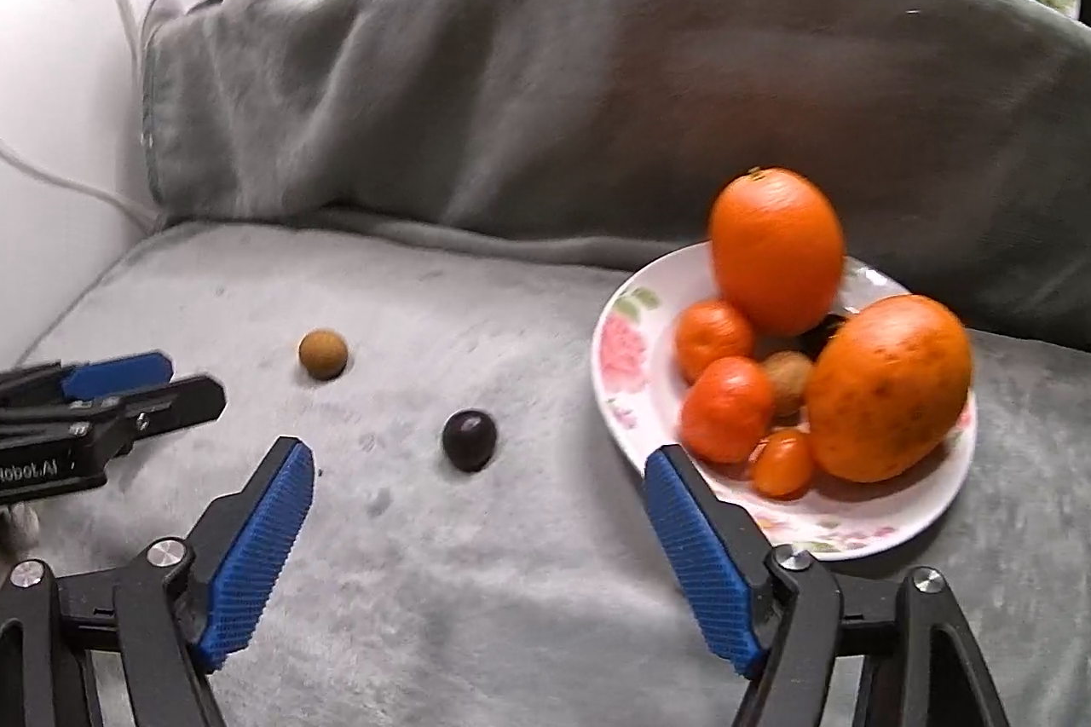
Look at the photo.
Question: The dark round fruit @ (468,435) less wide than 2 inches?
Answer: Yes.

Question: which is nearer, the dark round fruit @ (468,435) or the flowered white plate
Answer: The flowered white plate.

